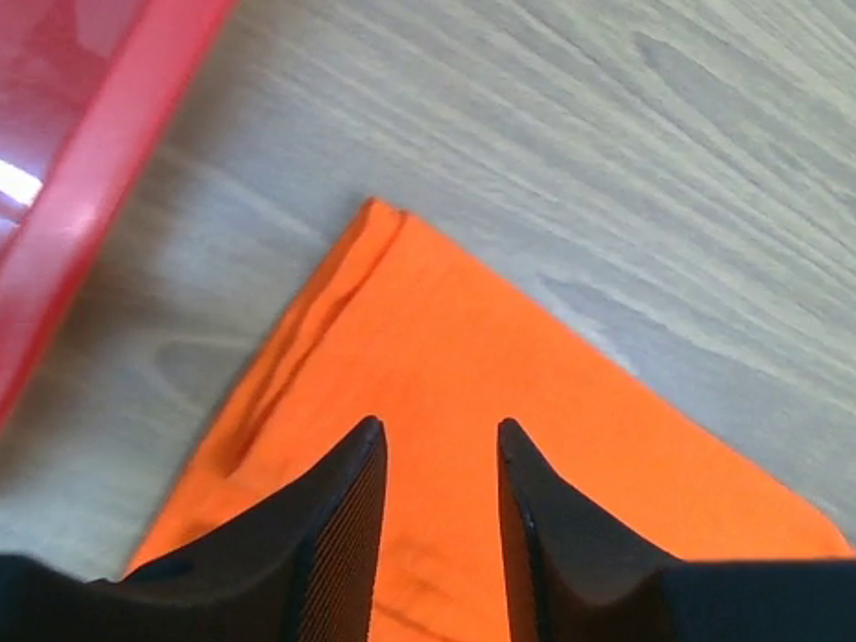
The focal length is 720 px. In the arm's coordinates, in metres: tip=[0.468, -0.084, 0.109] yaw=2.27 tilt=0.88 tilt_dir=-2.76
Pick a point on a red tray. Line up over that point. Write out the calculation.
Red tray: pixel (39, 50)
Going straight down, the gripper lands at: (356, 393)
Offset right in the picture ≈ -0.085 m
Offset up in the picture ≈ 0.098 m
Picture right, in the arm's axes = (cos(yaw), sin(yaw)) = (cos(2.27), sin(2.27)) = (-0.644, 0.765)
Picture up, in the arm's axes = (-sin(yaw), cos(yaw)) = (-0.765, -0.644)
Move = offset right · picture right + offset up · picture up = -0.085 · (-0.644, 0.765) + 0.098 · (-0.765, -0.644) = (-0.020, -0.128) m
Goal = tip + move = (0.468, -0.084) + (-0.020, -0.128) = (0.448, -0.212) m
Length of the move = √((-0.020)² + (-0.128)²) = 0.130 m
Lined up already (within 0.02 m)? 0.130 ≥ 0.02, so no
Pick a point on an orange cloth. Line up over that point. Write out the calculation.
Orange cloth: pixel (403, 332)
Going straight down, the gripper lands at: (356, 393)
Offset right in the picture ≈ 0.015 m
Offset up in the picture ≈ 0.019 m
Picture right, in the arm's axes = (cos(yaw), sin(yaw)) = (cos(2.27), sin(2.27)) = (-0.644, 0.765)
Picture up, in the arm's axes = (-sin(yaw), cos(yaw)) = (-0.765, -0.644)
Move = offset right · picture right + offset up · picture up = 0.015 · (-0.644, 0.765) + 0.019 · (-0.765, -0.644) = (-0.024, -0.001) m
Goal = tip + move = (0.468, -0.084) + (-0.024, -0.001) = (0.444, -0.085) m
Length of the move = √((-0.024)² + (-0.001)²) = 0.024 m
Lined up already (within 0.02 m)? 0.024 ≥ 0.02, so no
